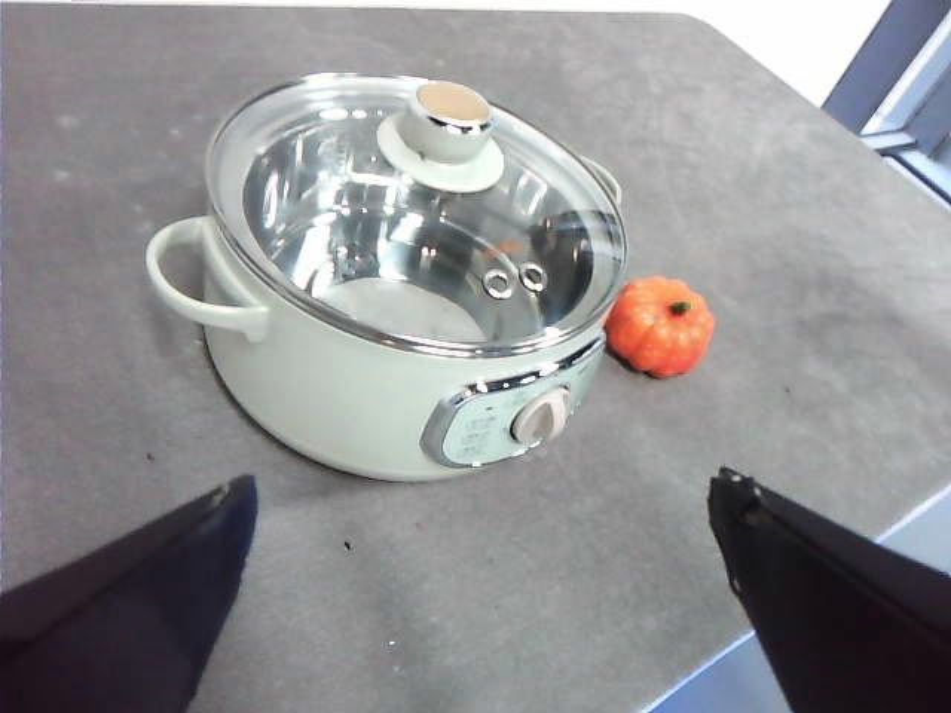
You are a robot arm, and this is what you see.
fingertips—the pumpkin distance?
0.398 m.
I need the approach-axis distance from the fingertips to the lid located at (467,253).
0.380 m.
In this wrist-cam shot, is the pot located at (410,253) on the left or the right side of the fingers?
Left.
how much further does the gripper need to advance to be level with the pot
0.390 m.
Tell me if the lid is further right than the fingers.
No.
